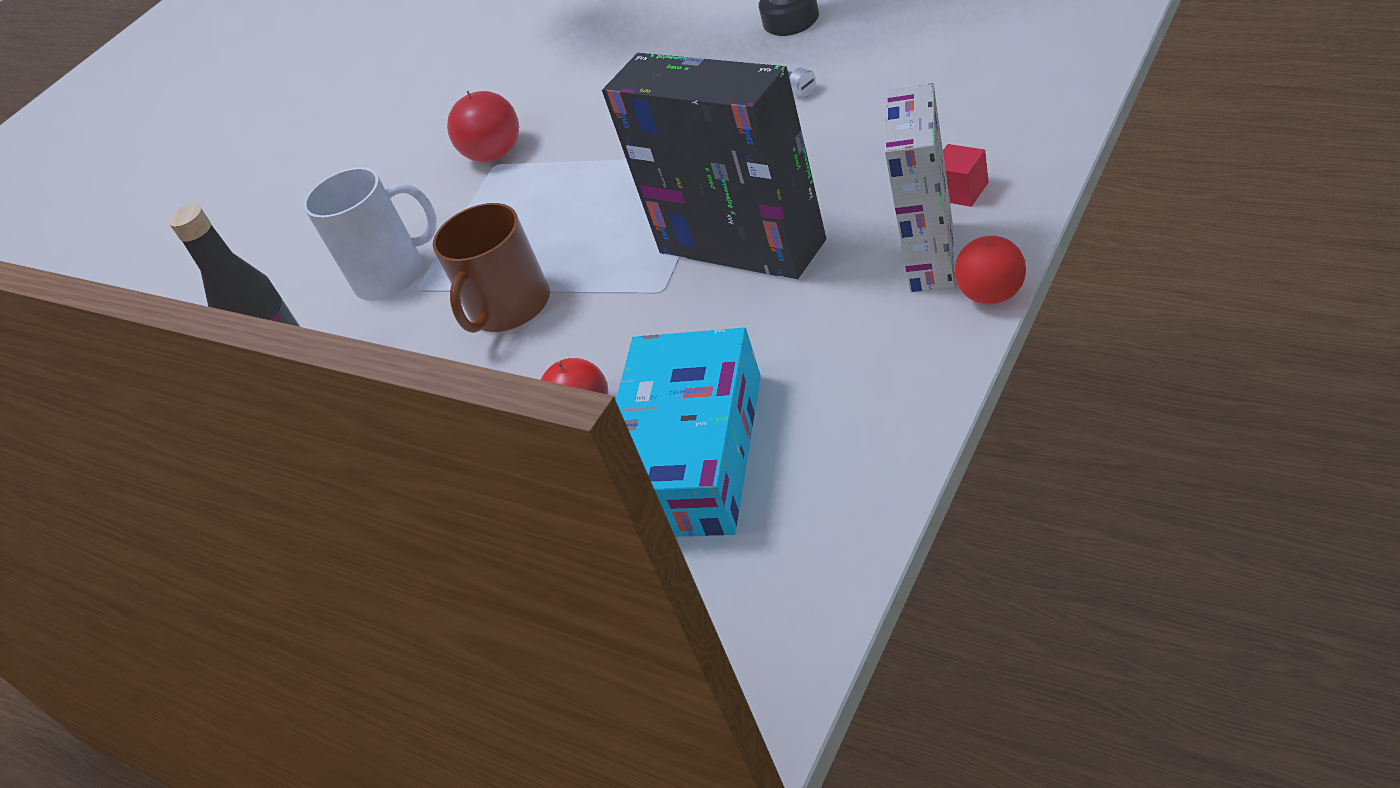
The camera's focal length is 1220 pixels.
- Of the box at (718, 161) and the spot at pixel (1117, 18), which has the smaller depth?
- The box at (718, 161)
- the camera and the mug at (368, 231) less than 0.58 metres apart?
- No
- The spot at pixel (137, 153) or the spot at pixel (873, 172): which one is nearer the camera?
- The spot at pixel (873, 172)
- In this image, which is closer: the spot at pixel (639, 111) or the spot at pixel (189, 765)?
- The spot at pixel (639, 111)
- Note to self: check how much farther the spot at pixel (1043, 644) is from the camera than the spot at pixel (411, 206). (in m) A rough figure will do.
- 0.4 metres
